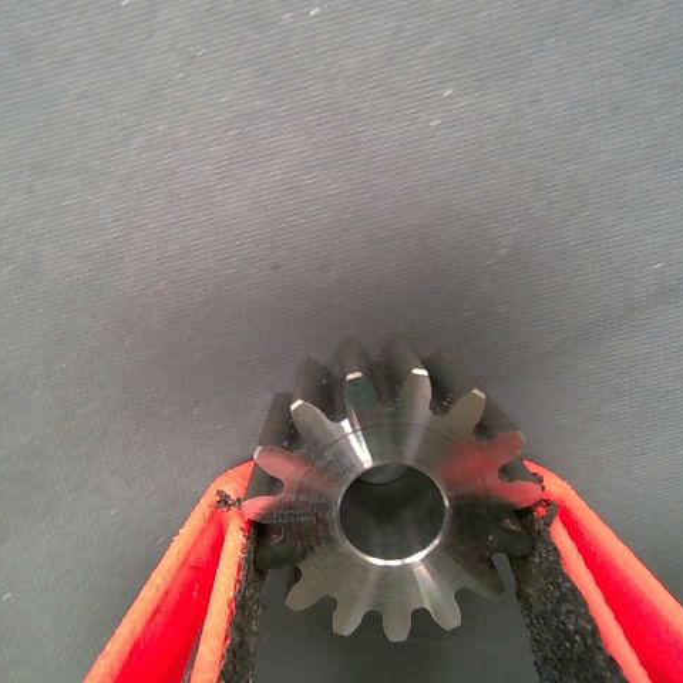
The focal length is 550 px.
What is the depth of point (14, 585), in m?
0.107
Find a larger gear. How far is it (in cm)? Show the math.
Location: (394, 458)
Endpoints: (340, 381), (453, 627)
Size in pixels = sqrt((453 - 340)^2 + (627 - 381)^2) = 271 px
Physical size: about 4.0 cm
Depth = focal length * physical size / size in pixels = 550 * 4.0 / 271 = 8.1 cm
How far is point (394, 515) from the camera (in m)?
0.084
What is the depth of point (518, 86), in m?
0.088
